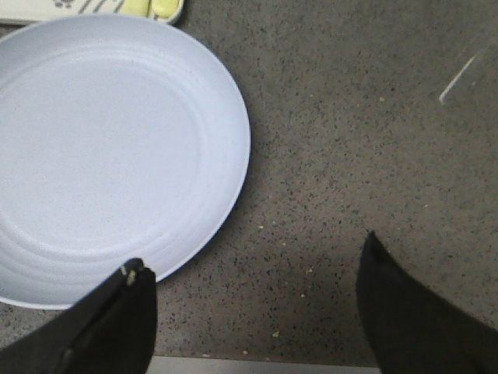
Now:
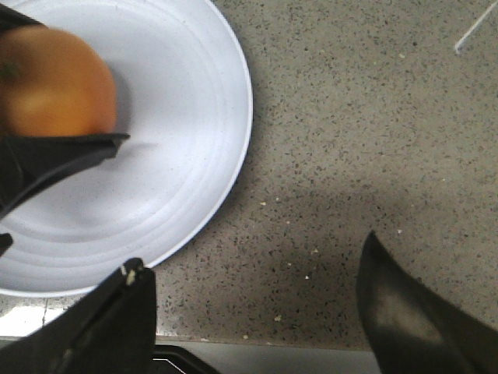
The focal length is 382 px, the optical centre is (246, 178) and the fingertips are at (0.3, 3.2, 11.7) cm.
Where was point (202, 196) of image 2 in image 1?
[204, 220]
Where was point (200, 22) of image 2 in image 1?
[204, 72]
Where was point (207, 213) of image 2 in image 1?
[209, 232]
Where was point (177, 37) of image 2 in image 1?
[184, 85]
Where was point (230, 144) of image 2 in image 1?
[230, 174]
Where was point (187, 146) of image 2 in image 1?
[191, 176]
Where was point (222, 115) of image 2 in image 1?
[223, 149]
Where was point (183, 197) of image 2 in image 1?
[187, 220]
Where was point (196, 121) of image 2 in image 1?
[200, 154]
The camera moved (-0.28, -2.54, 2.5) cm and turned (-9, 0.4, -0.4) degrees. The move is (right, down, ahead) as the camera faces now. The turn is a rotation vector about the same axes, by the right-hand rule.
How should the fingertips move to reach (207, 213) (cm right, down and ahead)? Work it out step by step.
In image 1: (209, 232)
Lens distortion: small
Without the rotation = (209, 232) rotated by (9, -0.4, 0.4) degrees = (207, 171)
Shift in y = 171 − 213 = -42 px
Pixels from centre = 171 − 178 = -7 px
Depth = (focal length × move down − pixels from centre × move ahead) / shift = (382 × (-2.54) − (-7) × 2.5) / (-42) = (-970.28 − (-17.5)) / (-42) = -952.78 / (-42) = 22.7 cm
Right of the camera = (x − centre x) × depth / focal length = (207 − 246) × 22.7 / 382 = -2.3 cm
Down from the camera = (y − centre y) × depth / focal length = (213 − 178) × 22.7 / 382 = 2.1 cm
Offset = (right, down, depth) − fingertips = (-2.3, 2.1, 22.7) − (0.3, 3.2, 11.7) = (-2.6, -1.1, 11.0) cm
Between the fingers? no
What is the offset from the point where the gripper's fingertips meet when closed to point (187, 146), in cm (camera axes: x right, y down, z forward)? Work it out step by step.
In image 1: (191, 176)
Lens distortion: small
Without the rotation = (191, 176) rotated by (9, -0.4, 0.4) degrees = (188, 115)
Shift in y = 115 − 146 = -31 px
Pixels from centre = 115 − 178 = -63 px
Depth = (focal length × move down − pixels from centre × move ahead) / shift = (382 × (-2.54) − (-63) × 2.5) / (-31) = (-970.28 − (-157.5)) / (-31) = -812.78 / (-31) = 26.2 cm
Right of the camera = (x − centre x) × depth / focal length = (187 − 246) × 26.2 / 382 = -4.0 cm
Down from the camera = (y − centre y) × depth / focal length = (146 − 178) × 26.2 / 382 = -2.2 cm
Offset = (right, down, depth) − fingertips = (-4.0, -2.2, 26.2) − (0.3, 3.2, 11.7) = (-4.3, -5.4, 14.5) cm
Between the fingers? no
